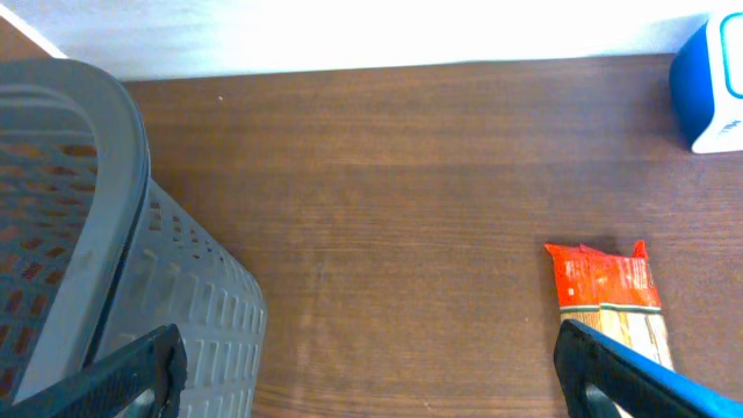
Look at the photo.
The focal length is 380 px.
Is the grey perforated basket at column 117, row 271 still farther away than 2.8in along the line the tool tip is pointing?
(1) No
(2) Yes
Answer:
1
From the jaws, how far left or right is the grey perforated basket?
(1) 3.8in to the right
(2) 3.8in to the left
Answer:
2
